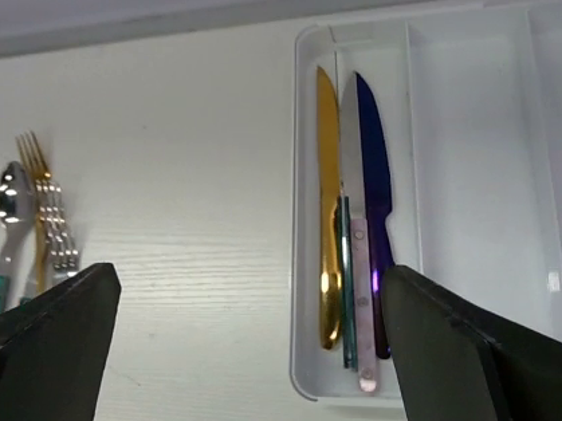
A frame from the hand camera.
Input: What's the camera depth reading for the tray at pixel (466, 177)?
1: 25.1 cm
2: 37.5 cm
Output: 2
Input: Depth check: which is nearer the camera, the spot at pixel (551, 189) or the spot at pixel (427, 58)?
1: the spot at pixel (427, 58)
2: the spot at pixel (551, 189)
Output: 2
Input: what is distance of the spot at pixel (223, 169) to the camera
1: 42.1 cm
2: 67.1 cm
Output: 1
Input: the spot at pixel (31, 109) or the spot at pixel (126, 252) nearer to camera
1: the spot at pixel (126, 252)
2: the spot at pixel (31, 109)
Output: 1
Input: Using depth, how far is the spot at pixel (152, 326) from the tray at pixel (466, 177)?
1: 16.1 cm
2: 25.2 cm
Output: 2
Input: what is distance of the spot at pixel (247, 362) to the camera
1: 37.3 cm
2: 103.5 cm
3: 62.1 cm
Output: 1
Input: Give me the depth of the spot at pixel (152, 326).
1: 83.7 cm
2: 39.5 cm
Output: 2
